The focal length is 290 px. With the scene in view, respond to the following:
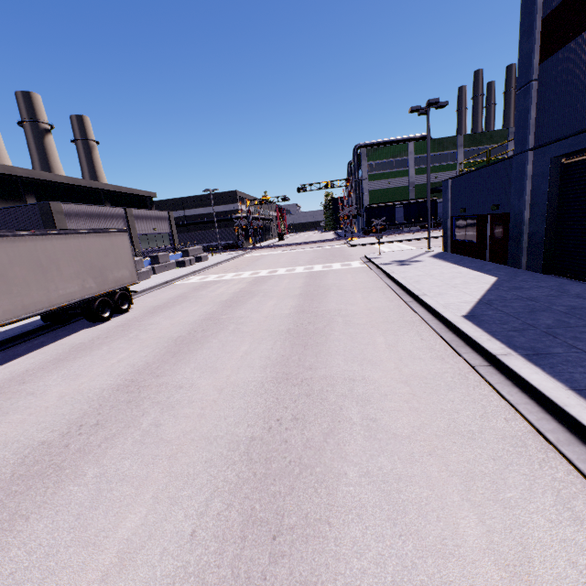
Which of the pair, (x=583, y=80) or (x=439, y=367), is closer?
(x=439, y=367)

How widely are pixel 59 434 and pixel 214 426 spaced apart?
2907 mm

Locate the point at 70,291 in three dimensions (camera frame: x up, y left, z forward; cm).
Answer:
(5, 855, 1129)

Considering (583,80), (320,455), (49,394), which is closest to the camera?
(320,455)

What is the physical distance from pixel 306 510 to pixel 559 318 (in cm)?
778

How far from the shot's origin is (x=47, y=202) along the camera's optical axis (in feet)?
66.0

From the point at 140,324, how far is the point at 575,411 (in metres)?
12.9

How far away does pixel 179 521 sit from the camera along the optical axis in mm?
3406

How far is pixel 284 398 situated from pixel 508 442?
3.51m

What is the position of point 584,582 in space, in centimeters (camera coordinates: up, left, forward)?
(-244, -246, 247)

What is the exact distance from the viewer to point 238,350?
8.21m

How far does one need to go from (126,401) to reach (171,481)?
9.40ft

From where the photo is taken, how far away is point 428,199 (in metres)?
21.5

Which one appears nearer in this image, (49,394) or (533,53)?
(49,394)

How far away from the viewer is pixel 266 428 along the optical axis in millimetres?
4844

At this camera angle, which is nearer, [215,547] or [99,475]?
[215,547]

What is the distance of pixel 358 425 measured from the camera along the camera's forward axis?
4668mm

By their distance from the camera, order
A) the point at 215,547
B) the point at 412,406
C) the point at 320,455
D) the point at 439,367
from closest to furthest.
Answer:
1. the point at 215,547
2. the point at 320,455
3. the point at 412,406
4. the point at 439,367

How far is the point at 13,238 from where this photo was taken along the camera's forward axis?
9.36 metres

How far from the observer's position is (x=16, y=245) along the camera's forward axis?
31.0 feet

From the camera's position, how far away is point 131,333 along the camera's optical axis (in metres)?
10.9

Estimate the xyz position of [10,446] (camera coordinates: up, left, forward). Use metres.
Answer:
(-2.68, 4.93, 5.12)

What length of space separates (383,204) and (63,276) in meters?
46.4
